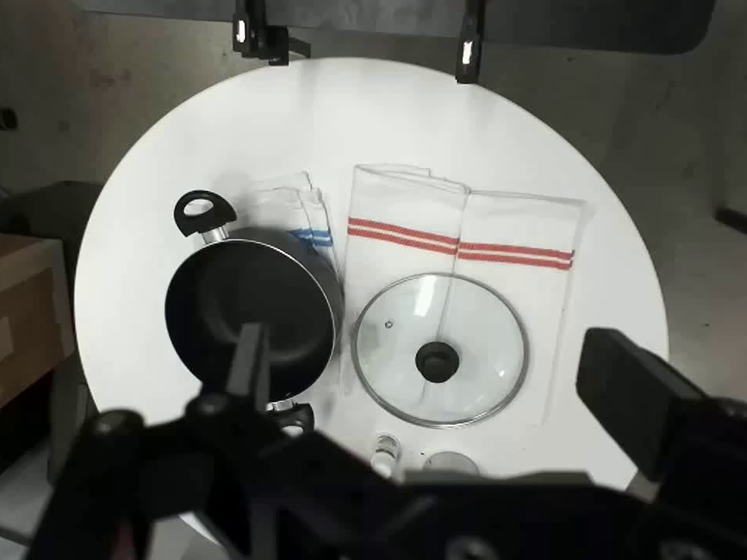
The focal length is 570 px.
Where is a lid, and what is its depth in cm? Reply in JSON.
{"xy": [438, 358], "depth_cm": 78.4}
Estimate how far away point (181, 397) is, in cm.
99.9
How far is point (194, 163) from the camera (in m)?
0.831
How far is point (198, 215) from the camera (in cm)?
73.0
